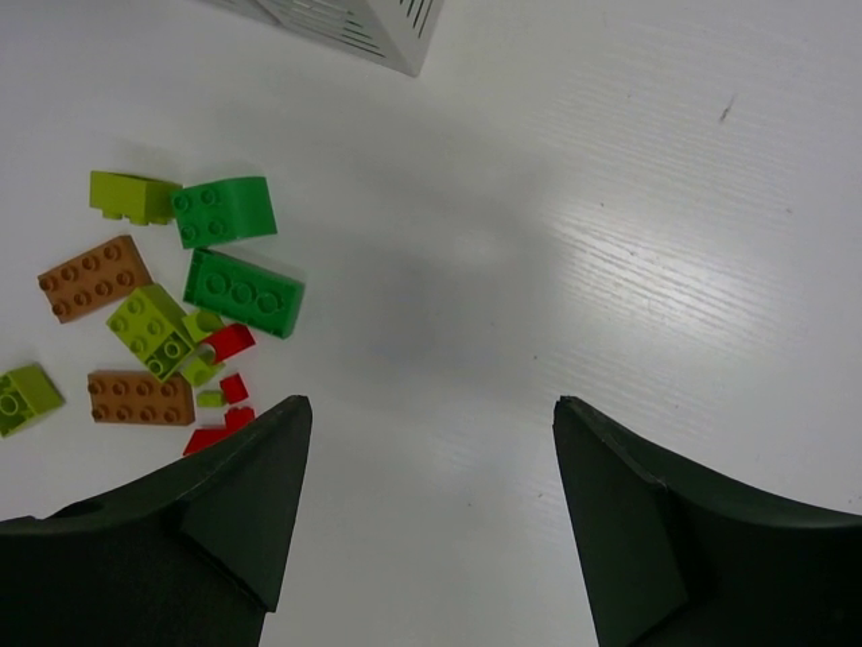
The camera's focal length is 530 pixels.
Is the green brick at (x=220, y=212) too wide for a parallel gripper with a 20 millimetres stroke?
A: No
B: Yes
B: Yes
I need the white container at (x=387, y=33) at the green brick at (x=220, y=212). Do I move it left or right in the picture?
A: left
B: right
A: left
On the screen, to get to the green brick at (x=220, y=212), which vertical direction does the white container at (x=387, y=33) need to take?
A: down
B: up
A: down
